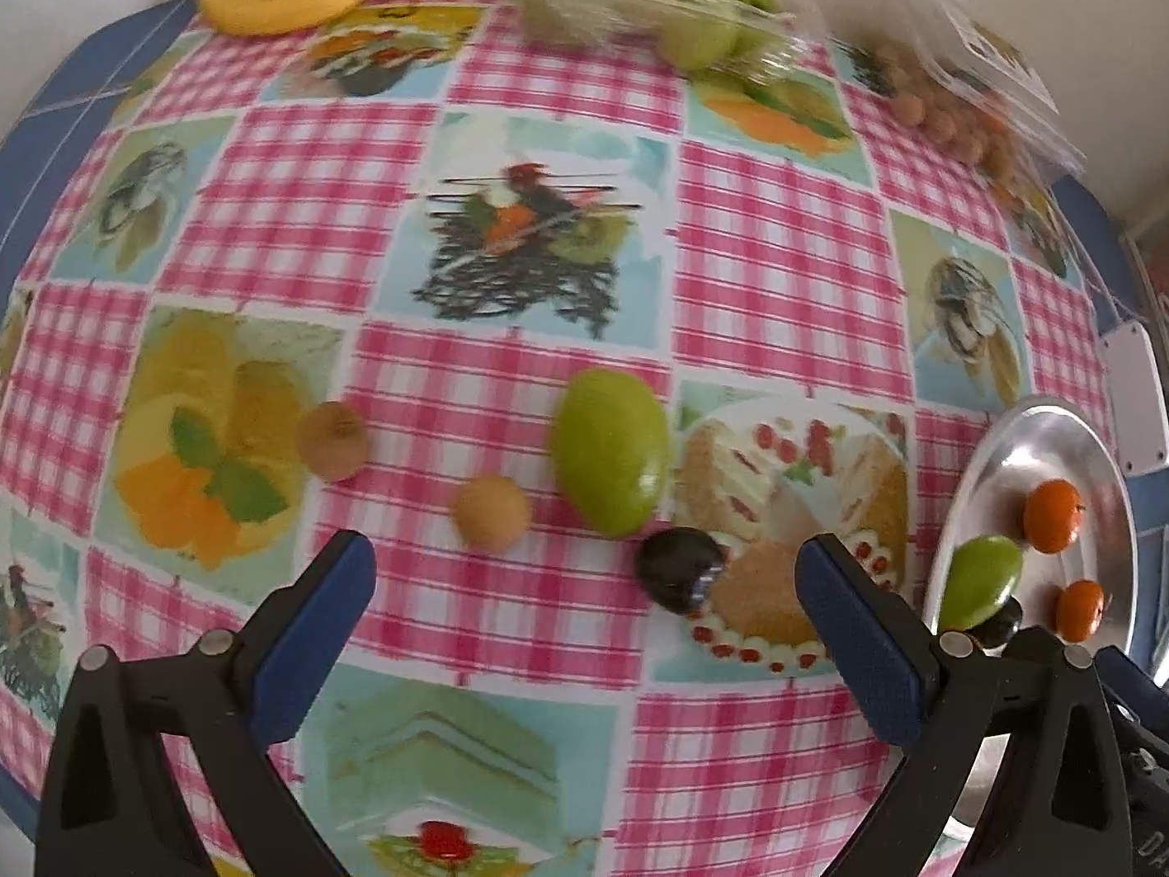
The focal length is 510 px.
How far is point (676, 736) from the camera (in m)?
0.149
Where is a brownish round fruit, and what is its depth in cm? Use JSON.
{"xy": [332, 431], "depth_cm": 15.3}
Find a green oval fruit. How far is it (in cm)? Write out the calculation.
Location: (611, 428)
Opposite edges: (593, 529), (624, 372)
Size in pixels = sqrt((624 - 593)^2 + (529 - 372)^2) = 160 px
Real size: about 5.0 cm
Distance = focal length * real size / size in pixels = 510 * 5.0 / 160 = 15.9 cm
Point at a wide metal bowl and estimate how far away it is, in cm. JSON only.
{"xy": [987, 495], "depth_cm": 18.9}
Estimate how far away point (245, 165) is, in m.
0.205
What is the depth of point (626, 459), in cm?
15.0
